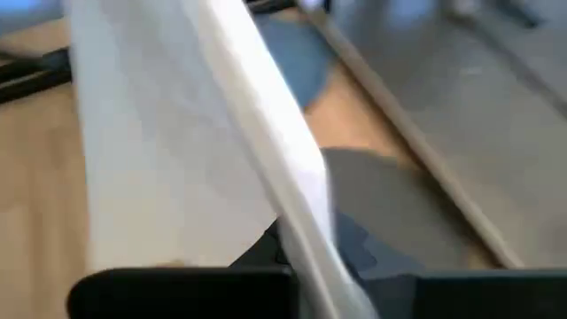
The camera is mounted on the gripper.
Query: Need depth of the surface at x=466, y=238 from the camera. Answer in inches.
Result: Approx. 18.9 in.
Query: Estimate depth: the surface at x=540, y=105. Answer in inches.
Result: Approx. 24.4 in.
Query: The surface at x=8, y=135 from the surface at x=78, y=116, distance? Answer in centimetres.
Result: Approx. 12.2 cm.
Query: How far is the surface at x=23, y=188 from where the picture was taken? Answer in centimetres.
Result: Approx. 48.5 cm.
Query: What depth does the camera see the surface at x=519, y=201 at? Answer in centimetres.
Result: Approx. 51.7 cm.
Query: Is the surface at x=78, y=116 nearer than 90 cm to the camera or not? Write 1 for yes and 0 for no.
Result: 1
